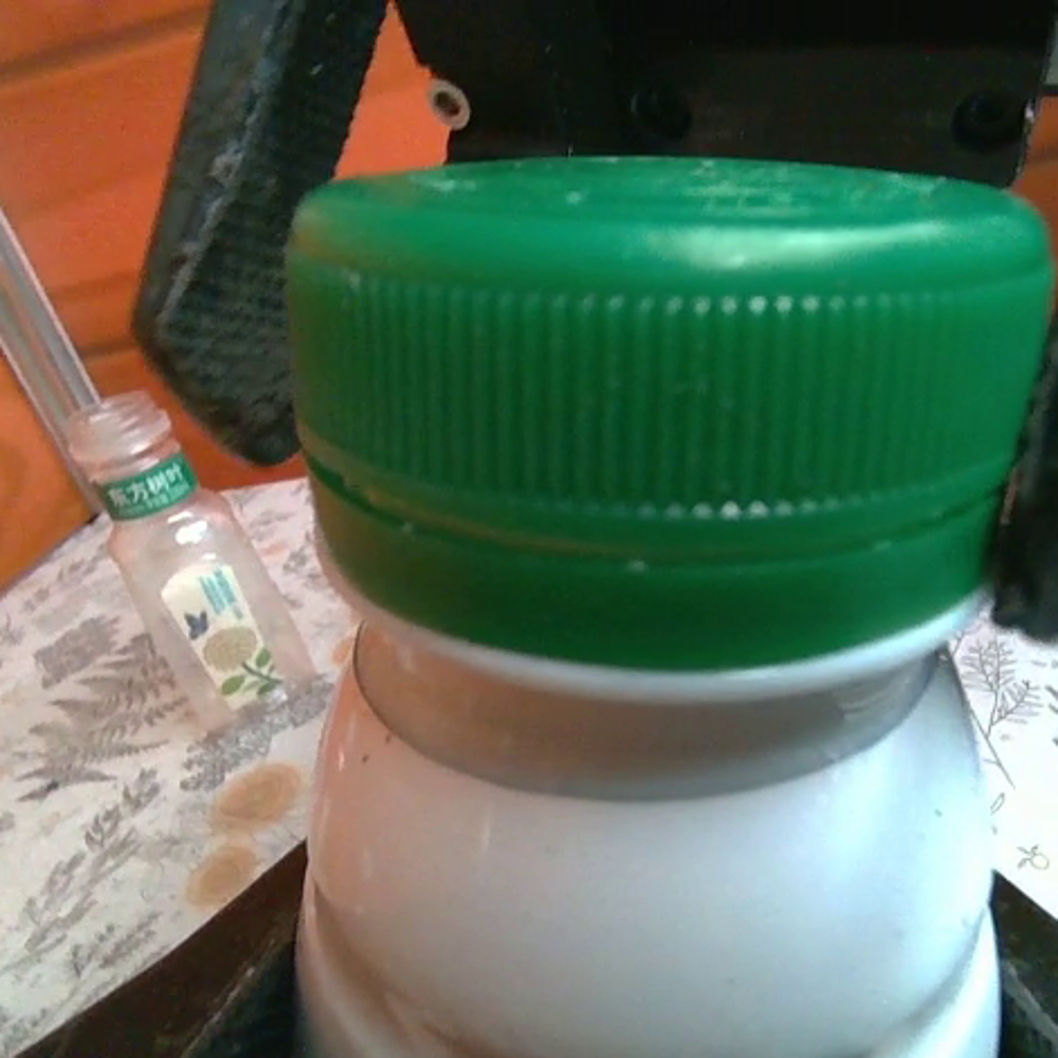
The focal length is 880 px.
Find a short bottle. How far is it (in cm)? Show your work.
Pixel: (214, 612)
Edges: (94, 405), (265, 703)
Size in pixels = √((265 - 94)² + (703 - 405)²) = 344 px
True size ≈ 15.8 cm
Depth = focal length × true size / size in pixels = 880 × 15.8 / 344 = 40.4 cm
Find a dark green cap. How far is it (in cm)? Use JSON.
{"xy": [652, 414], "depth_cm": 4.1}
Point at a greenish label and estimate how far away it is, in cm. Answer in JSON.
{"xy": [149, 493], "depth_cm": 37.8}
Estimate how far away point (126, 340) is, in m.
0.72
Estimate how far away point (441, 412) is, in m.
0.04
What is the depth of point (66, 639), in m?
0.55
